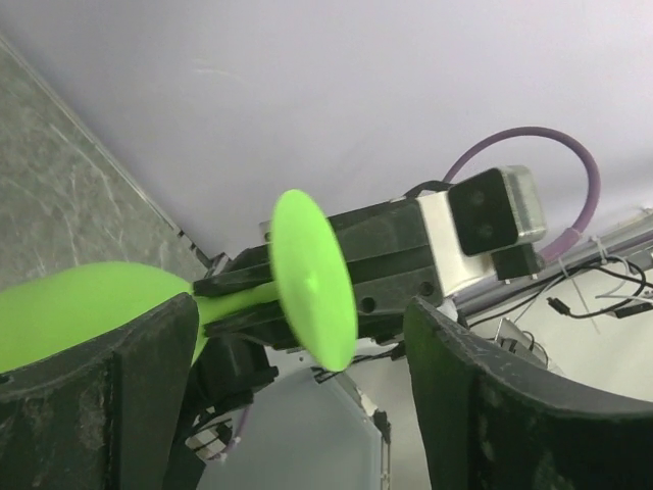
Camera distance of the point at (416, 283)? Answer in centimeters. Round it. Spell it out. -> twenty-three centimetres
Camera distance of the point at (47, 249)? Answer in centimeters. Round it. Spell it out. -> fifty centimetres
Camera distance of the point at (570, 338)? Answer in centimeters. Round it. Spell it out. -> one hundred two centimetres
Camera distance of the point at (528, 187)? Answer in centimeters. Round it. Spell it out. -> twenty-three centimetres
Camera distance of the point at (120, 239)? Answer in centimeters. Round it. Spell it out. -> sixty centimetres
